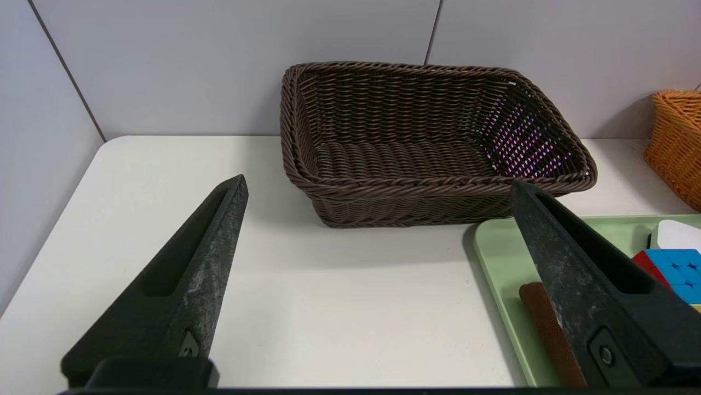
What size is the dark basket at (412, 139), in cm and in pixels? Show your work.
Physical size ≈ 29.6 cm
Edges: (282, 145), (580, 141)
Size in the image = √((580 − 282)² + (145 − 141)²) = 298 px
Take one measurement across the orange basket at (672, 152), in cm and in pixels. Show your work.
Physical size ≈ 13.5 cm
Edges: (672, 90), (672, 189)
Size in the image = 189 − 90 = 99 px
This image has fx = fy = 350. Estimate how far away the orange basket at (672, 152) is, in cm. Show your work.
Depth = focal length × physical size ÷ size in the image = 350 × 13.5 ÷ 99 = 47.7 cm
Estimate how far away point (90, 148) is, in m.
0.43
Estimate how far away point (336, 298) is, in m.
0.33
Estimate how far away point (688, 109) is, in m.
0.50
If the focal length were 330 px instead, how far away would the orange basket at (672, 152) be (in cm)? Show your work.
Depth = focal length × physical size ÷ size in the image = 330 × 13.5 ÷ 99 = 45.0 cm
